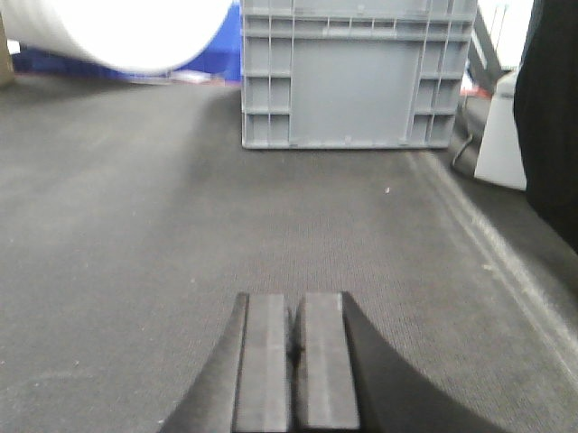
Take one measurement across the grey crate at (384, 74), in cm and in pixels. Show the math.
Real size ≈ 37.4 cm
Edges: (243, 74), (461, 74)
Size in pixels = 461 − 243 = 218 px
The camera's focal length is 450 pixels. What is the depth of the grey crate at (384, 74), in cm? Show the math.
Depth = focal length × real size / size in pixels = 450 × 37.4 / 218 = 77.2 cm
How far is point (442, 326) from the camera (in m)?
0.40
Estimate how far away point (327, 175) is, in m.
0.72
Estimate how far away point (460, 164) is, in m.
0.77
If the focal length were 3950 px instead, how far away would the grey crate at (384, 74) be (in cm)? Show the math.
Depth = focal length × real size / size in pixels = 3950 × 37.4 / 218 = 677.7 cm
